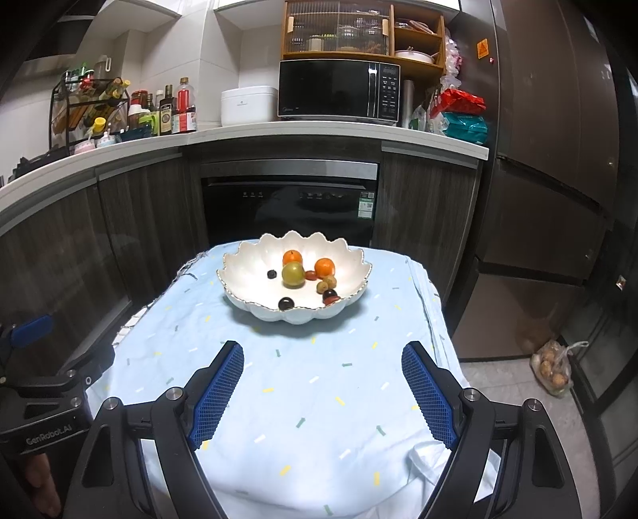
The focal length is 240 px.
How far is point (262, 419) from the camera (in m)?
0.25
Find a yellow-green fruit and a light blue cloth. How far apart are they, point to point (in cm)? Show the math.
Yellow-green fruit: at (293, 274), depth ≈ 46.7 cm
Light blue cloth: at (322, 422), depth ≈ 25.2 cm
Gap across the image ≈ 18.3 cm
Depth gap = 46.7 - 25.2 = 21.5 cm
Total distance = √(gap across the image² + depth gap²) = √(18.3² + 21.5²) = 28.2 cm
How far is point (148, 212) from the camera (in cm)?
54.5
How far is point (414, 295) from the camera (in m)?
0.47
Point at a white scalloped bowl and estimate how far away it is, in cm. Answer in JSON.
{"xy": [249, 289], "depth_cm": 46.6}
